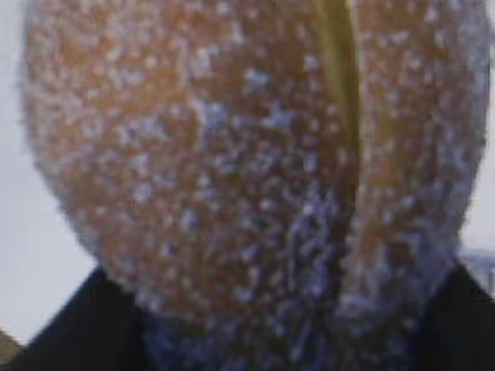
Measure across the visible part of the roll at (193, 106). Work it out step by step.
Physical size ≈ 5.1 cm
Edges: (23, 106), (488, 106)
Size in pixels = 488 − 23 = 465 px
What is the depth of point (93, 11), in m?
0.087
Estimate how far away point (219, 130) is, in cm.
8.3
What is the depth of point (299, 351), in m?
0.085
